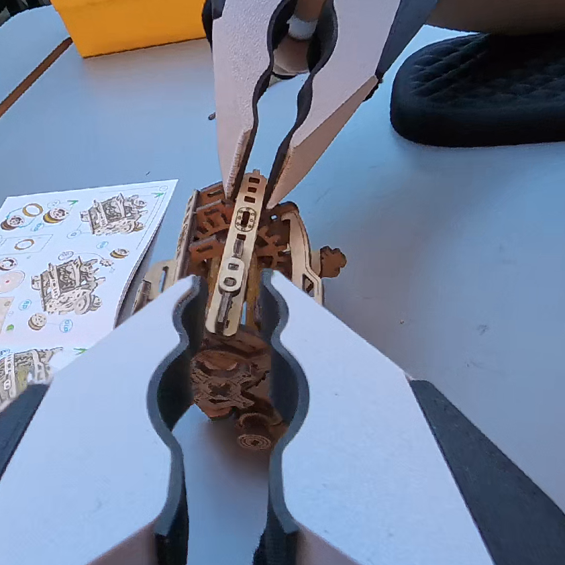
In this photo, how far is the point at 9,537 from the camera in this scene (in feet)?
0.209

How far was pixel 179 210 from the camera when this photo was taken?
35.6 centimetres

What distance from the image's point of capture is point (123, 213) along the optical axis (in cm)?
36.5

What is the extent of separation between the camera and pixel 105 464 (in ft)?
0.247

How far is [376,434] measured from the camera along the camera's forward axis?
84mm

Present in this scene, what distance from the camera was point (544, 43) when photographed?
394 millimetres
